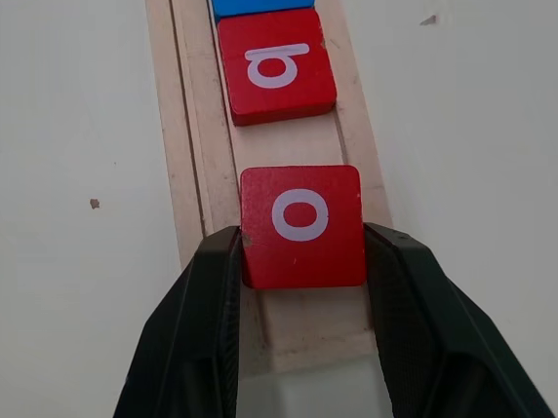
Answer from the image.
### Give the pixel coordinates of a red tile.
301,226

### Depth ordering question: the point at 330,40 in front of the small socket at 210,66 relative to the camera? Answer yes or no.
can't see any small socket

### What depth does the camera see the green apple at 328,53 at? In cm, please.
green apple not visible

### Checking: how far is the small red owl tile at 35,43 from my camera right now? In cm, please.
not found

